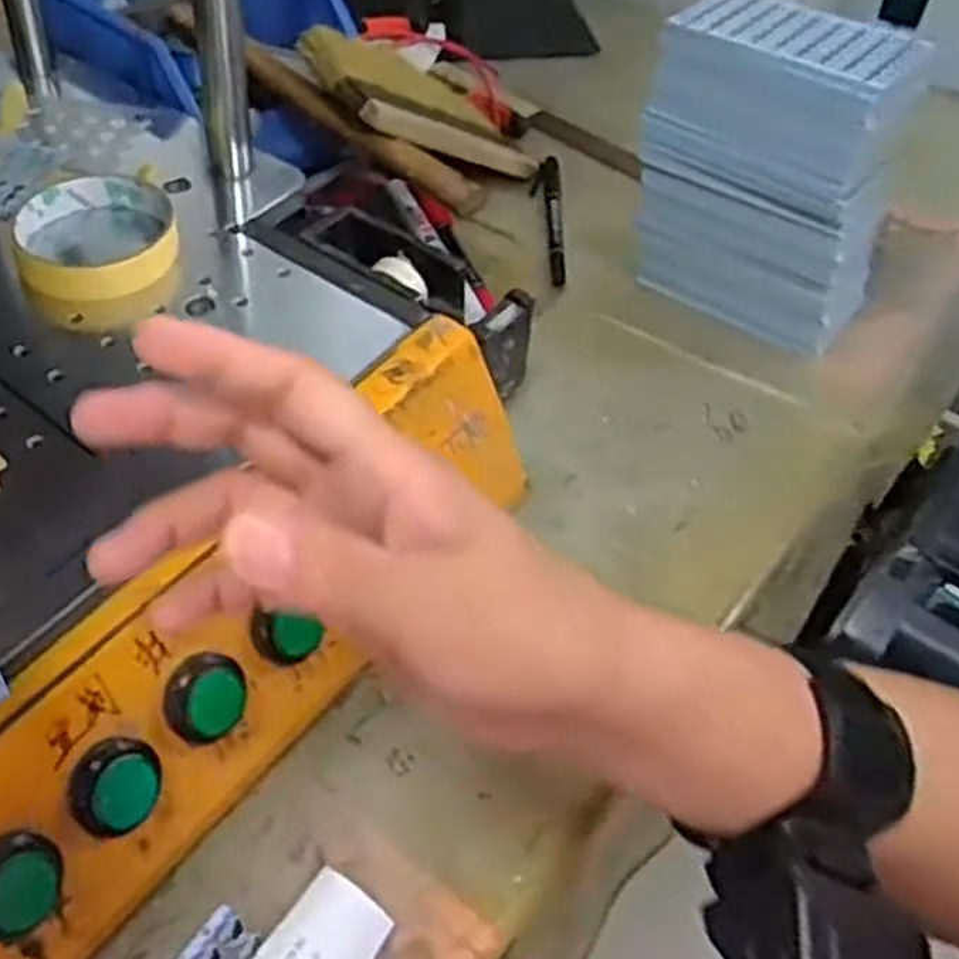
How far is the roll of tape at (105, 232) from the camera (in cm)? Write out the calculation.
Edges: (11, 239), (179, 239)
True span ≈ 8.4 cm
Span in pixels = 179 - 11 = 168 px
Focal length ≈ 1040 px
Depth = focal length × true span / span in pixels = 1040 × 8.4 / 168 = 52.0 cm
